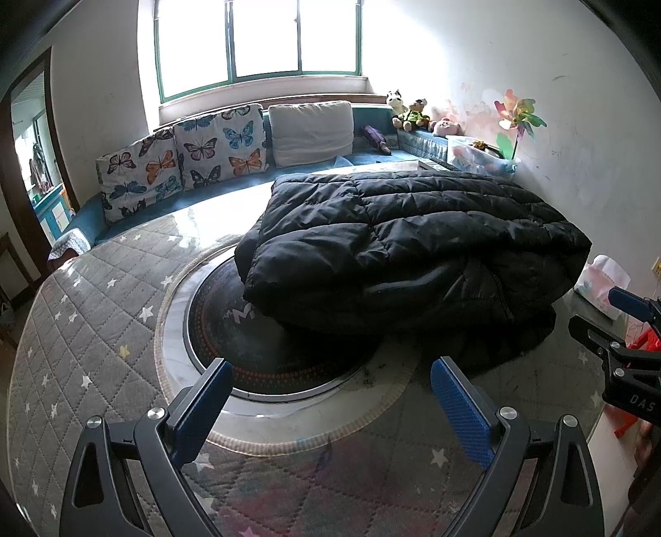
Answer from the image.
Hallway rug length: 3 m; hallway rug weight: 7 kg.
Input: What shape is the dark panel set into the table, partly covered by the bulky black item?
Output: Round
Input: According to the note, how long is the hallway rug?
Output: The hallway rug is 3 m long.
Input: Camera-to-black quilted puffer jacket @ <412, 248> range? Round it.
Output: 8 inches
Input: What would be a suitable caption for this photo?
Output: A black quilted jacket lies bunched up on a table in front of a blue sofa, with gripper jaws in the foreground.
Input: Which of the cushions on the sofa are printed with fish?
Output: None of the cushions show fish; the patterned ones are printed with butterflies.
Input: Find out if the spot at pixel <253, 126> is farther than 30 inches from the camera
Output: yes
